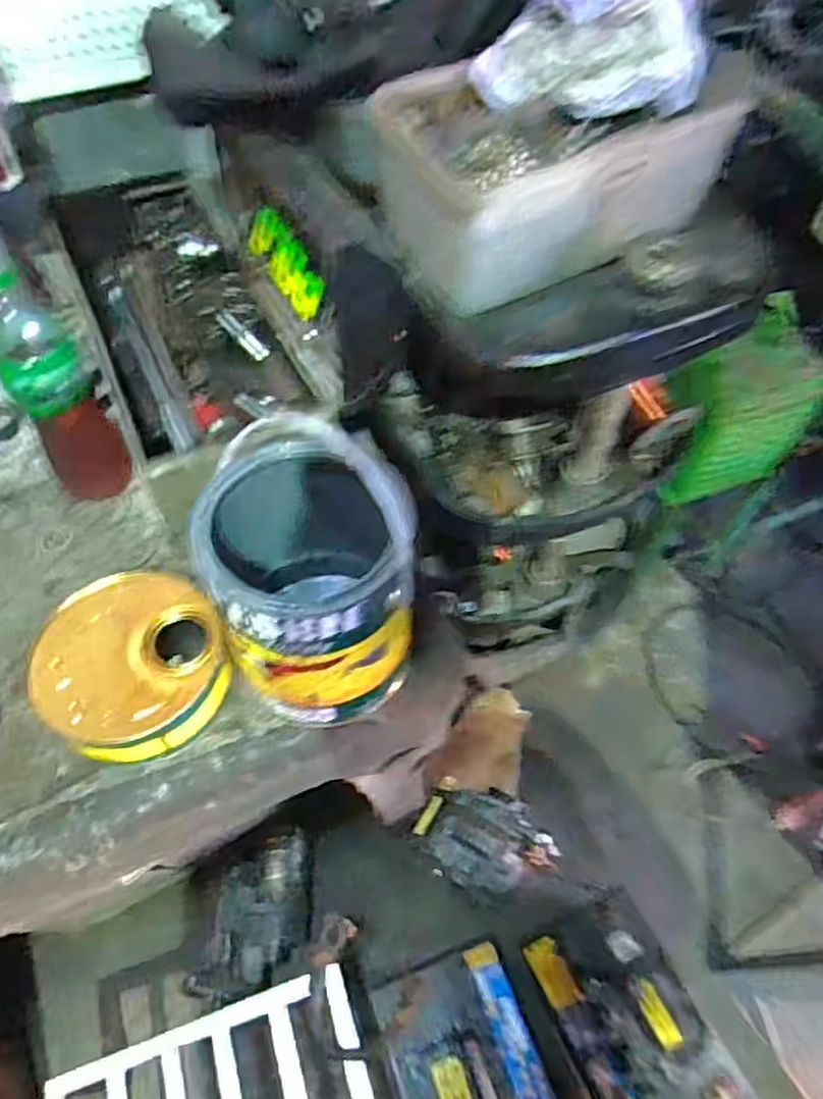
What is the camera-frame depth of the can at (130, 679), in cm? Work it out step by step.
Edges: (27, 669), (233, 669)
True span across the view ~ 18.8 cm
Apparent span = 233 - 27 = 206 px
Focal length ~ 690 px
Distance = focal length * true span / apparent span = 690 * 18.8 / 206 = 63.0 cm
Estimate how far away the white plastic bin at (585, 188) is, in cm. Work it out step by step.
Edges: (376, 159), (751, 105)
True span across the view ~ 31.5 cm
Apparent span = sqrt((751 - 376)**2 + (159 - 105)**2) = 379 px
Distance = focal length * true span / apparent span = 690 * 31.5 / 379 = 57.3 cm
